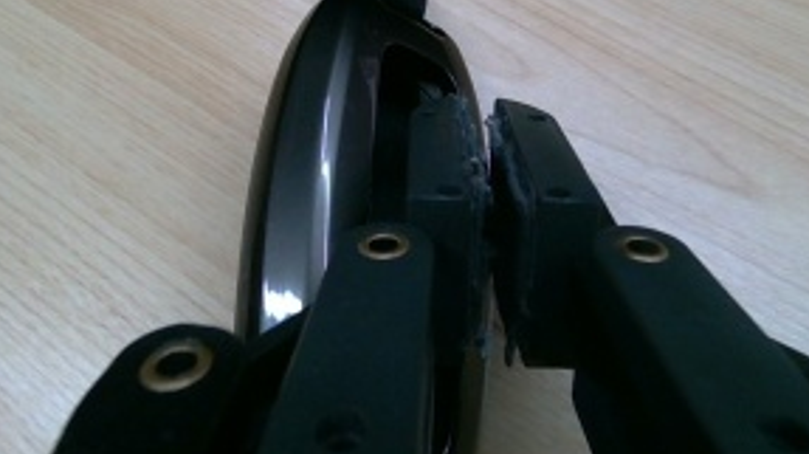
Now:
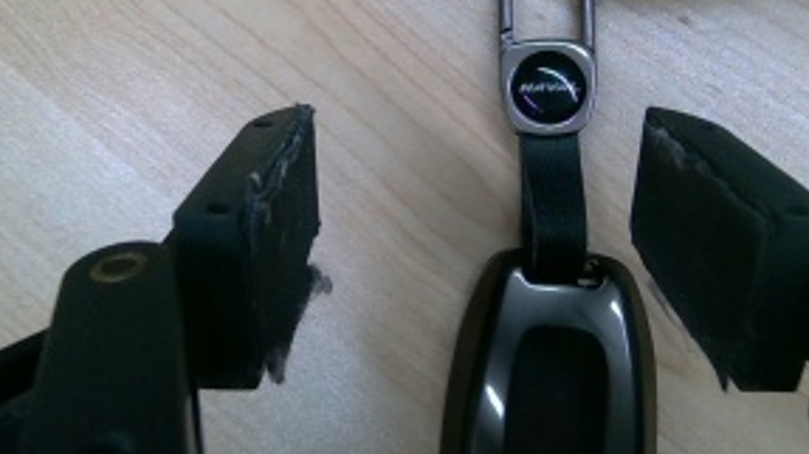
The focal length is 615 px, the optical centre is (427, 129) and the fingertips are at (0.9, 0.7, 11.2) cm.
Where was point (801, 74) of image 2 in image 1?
out of view
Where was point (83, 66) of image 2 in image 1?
out of view
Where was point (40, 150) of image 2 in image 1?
[35, 59]
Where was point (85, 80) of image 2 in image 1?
out of view
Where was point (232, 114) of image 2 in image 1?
[238, 10]
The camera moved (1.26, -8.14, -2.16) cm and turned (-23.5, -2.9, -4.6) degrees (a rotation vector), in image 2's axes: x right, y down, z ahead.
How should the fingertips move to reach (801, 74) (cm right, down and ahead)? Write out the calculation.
In image 1: out of view, so can't triangulate
Estimated depth ≈ 13.6 cm
Right of the camera = (x - centre x) · depth / focal length = (801 - 427) · 13.6 / 615 = 8.3 cm
Down from the camera = (y - centre y) · depth / focal length = (74 - 129) · 13.6 / 615 = -1.2 cm
Offset = (right, down, depth) - fingertips = (8.3, -1.2, 13.6) - (0.9, 0.7, 11.2) = (7.4, -1.9, 2.4) cm
Between the fingers? no
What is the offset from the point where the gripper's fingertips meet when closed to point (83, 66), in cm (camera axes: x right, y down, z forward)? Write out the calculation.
In image 1: out of view, so can't triangulate
Estimated depth ≈ 14.5 cm
Right of the camera = (x - centre x) · depth / focal length = (83 - 427) · 14.5 / 615 = -8.1 cm
Down from the camera = (y - centre y) · depth / focal length = (66 - 129) · 14.5 / 615 = -1.5 cm
Offset = (right, down, depth) - fingertips = (-8.1, -1.5, 14.5) - (0.9, 0.7, 11.2) = (-9.0, -2.2, 3.3) cm
Between the fingers? no
